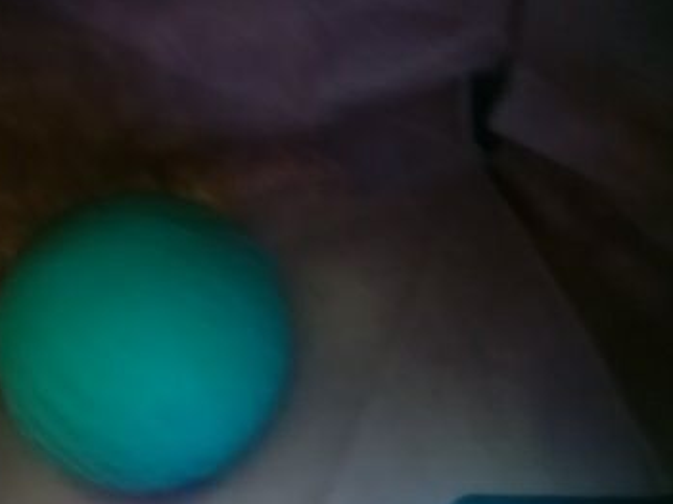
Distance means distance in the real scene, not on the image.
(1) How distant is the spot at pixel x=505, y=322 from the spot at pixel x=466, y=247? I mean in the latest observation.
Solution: 0.015 m
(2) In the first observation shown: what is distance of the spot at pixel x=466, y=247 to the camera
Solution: 0.115 m
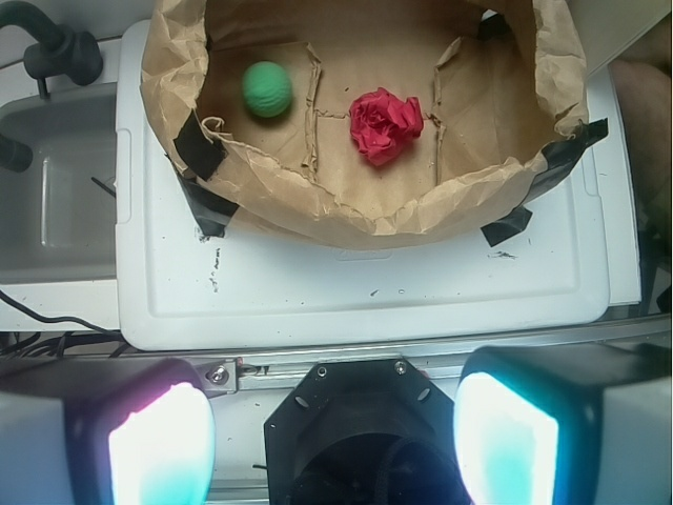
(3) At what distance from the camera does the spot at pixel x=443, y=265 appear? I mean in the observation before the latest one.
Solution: 0.114 m
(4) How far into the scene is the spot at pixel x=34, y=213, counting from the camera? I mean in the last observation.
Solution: 0.316 m
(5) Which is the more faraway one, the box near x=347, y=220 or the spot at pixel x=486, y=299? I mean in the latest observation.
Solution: the spot at pixel x=486, y=299
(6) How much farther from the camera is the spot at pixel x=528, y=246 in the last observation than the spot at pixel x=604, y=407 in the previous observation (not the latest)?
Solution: 0.193 m
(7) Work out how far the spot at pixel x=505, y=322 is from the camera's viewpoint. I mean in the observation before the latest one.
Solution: 0.110 m
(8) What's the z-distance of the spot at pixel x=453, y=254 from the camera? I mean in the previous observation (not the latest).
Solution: 0.115 m
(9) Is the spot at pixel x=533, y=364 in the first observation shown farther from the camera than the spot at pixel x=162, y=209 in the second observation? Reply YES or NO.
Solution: NO
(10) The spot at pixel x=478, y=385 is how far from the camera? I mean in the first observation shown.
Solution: 0.105 m
